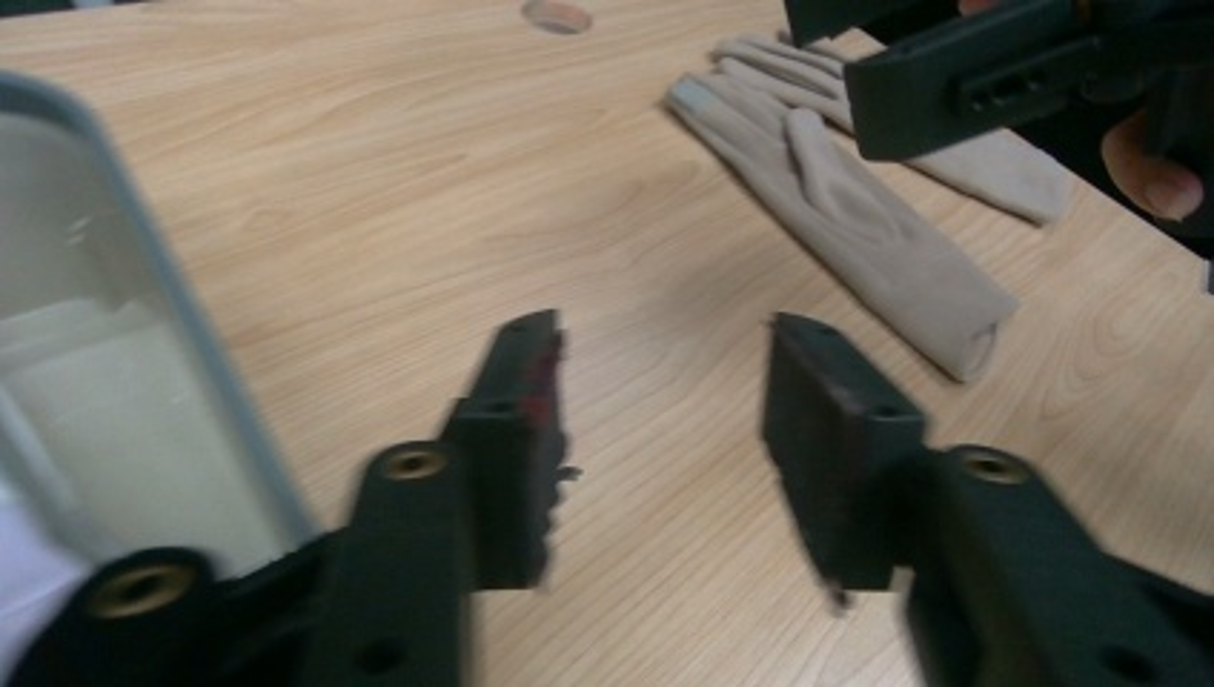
how long the beige glove at (909, 273) in real life
In cm, please.
=> Around 23 cm long.
Can you tell how far the beige glove at (909, 273) is from the camera? In cm, please.
=> 32 cm.
